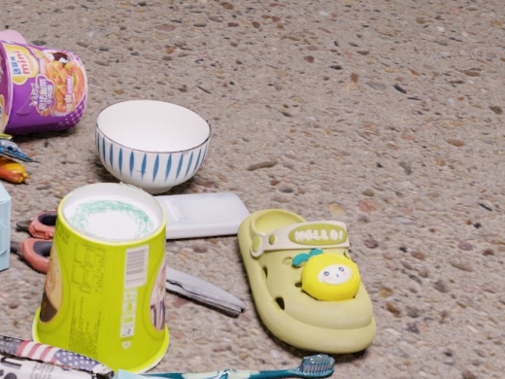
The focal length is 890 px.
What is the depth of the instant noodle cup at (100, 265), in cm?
68.7
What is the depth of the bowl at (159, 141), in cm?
90.5
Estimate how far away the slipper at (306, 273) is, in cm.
76.6
